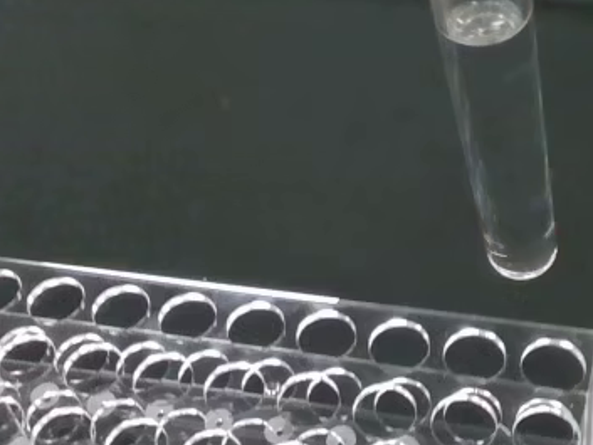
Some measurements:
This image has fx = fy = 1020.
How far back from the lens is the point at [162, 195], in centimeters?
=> About 48.5 cm.
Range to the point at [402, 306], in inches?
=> About 16.9 in.
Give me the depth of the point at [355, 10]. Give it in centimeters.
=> About 57.2 cm.
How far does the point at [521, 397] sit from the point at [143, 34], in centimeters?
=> About 30.4 cm.
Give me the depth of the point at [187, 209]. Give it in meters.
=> About 0.477 m.
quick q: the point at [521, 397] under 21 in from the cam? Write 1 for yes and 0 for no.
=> 1
